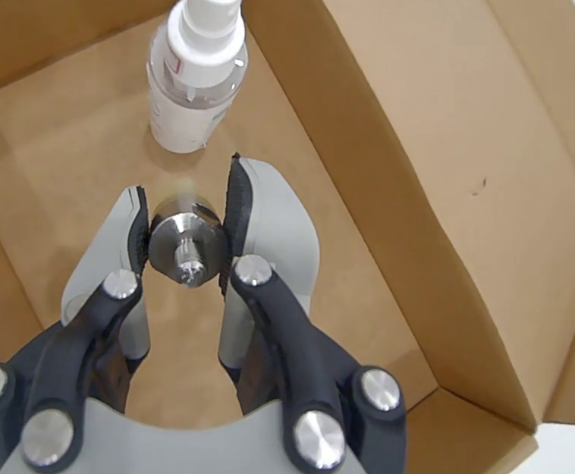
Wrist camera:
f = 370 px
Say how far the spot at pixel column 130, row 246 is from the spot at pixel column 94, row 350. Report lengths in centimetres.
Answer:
3.4
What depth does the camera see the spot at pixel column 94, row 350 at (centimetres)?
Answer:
7.2
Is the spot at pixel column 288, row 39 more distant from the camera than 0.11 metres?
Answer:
Yes.
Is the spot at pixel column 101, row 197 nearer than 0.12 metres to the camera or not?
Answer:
No.
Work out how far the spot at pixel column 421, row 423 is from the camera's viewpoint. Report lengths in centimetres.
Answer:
26.2
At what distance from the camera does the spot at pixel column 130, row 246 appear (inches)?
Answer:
3.9
